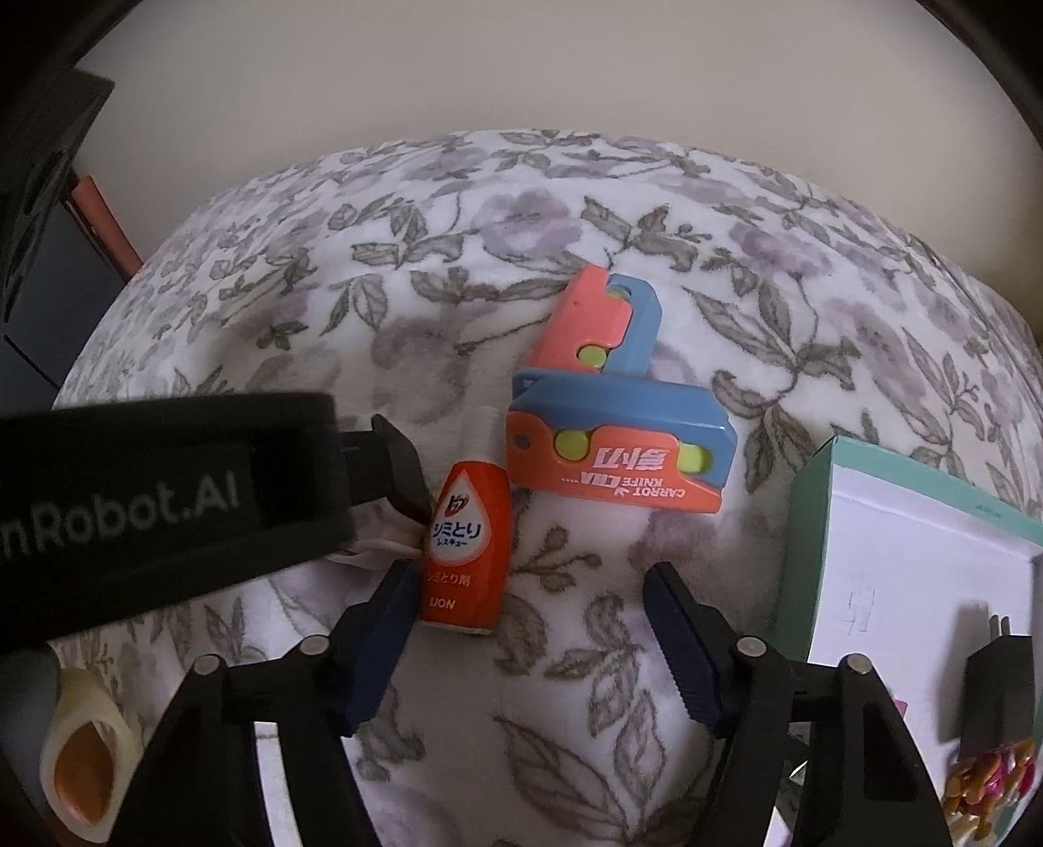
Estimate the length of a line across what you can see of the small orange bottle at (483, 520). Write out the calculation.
True size ≈ 2.4 cm
Endpoints: (434, 511), (510, 526)
Size in the image = sqrt((510 - 434)^2 + (526 - 511)^2) = 77 px
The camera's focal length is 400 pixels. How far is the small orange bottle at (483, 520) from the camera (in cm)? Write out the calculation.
Depth = focal length * true size / size in the image = 400 * 2.4 / 77 = 12.5 cm
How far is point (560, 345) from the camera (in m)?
0.142
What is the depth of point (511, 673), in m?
0.115
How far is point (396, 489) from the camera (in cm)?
11.6
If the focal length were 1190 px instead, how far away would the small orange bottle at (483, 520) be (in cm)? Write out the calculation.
Depth = focal length * true size / size in the image = 1190 * 2.4 / 77 = 37.1 cm
